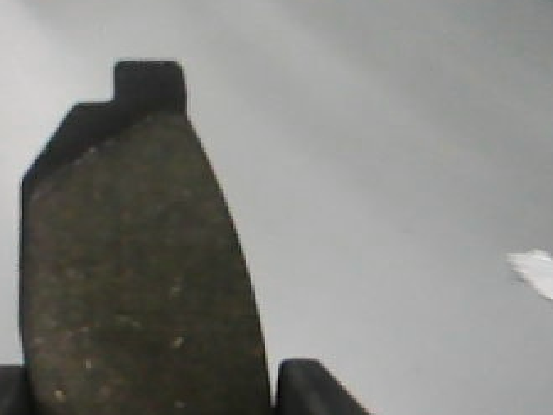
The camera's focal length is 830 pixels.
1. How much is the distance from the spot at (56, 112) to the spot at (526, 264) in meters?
The spot at (56, 112) and the spot at (526, 264) sit about 0.90 metres from each other.
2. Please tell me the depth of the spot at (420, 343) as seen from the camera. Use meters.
The depth of the spot at (420, 343) is 1.37 metres.
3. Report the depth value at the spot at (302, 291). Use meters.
From the viewpoint of this photo, the spot at (302, 291) is 1.40 metres away.
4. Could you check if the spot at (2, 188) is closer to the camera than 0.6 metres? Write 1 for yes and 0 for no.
0
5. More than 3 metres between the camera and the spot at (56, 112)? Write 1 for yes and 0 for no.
0
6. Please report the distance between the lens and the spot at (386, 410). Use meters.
From the viewpoint of this photo, the spot at (386, 410) is 1.27 metres away.
